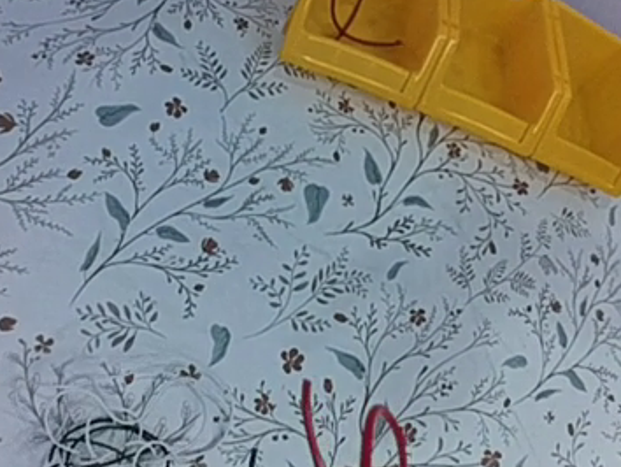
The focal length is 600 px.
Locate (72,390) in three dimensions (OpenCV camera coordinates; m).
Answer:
(-0.142, 0.094, 0.332)

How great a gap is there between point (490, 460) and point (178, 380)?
23.3 centimetres

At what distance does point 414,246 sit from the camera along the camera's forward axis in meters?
0.46

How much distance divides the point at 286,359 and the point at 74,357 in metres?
0.14

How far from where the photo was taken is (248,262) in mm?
406

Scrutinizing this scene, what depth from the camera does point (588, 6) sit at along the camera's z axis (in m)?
0.66

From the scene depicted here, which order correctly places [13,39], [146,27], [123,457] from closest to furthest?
[123,457], [13,39], [146,27]

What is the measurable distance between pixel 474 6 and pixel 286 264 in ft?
1.12

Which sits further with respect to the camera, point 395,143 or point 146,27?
point 395,143

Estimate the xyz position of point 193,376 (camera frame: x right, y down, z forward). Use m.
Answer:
(-0.073, 0.089, 0.363)

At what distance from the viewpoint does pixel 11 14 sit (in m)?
0.41

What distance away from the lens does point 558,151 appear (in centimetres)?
50.9

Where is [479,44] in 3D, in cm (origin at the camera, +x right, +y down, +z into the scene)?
(17.5, -19.6, 58.3)

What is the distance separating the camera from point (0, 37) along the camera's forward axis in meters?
0.40

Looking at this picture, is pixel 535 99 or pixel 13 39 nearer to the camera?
pixel 13 39

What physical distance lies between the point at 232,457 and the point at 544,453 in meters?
0.25

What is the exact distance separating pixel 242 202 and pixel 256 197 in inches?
0.46

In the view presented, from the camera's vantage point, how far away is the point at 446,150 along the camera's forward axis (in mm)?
510

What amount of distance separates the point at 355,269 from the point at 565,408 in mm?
214

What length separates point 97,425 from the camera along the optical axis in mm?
329

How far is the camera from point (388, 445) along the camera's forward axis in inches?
15.28

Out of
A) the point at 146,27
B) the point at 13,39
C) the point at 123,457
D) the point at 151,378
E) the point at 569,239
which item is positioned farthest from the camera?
the point at 569,239

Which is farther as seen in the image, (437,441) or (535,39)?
(535,39)
